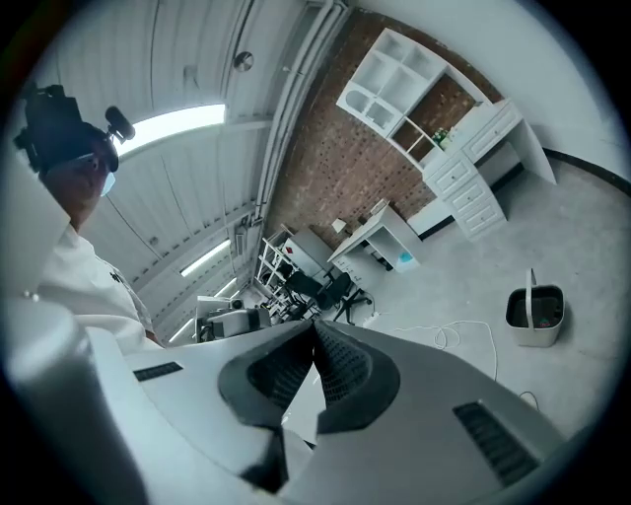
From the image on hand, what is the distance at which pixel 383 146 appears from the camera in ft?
4.88

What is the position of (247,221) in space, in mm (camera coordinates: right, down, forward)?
(-1633, -674, 3446)

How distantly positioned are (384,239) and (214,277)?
183.40 inches

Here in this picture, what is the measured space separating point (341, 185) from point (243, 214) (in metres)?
2.15

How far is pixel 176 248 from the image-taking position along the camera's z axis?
2.14 meters

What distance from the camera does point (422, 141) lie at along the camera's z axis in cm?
118.5

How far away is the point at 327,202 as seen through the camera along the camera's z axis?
7.989 ft

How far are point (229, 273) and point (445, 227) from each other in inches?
224.20

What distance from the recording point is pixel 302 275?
2.23 metres

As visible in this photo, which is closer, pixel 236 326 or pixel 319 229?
pixel 236 326

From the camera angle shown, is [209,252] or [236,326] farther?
[209,252]

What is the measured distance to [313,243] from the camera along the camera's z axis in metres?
2.85

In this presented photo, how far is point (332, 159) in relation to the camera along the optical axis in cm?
192.7

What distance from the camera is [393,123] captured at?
3.490 ft

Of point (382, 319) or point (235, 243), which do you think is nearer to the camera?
point (382, 319)

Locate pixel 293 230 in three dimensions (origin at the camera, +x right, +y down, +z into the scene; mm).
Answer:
(-493, -430, 3401)

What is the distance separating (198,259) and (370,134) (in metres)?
3.40

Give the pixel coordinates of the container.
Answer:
(533, 315)
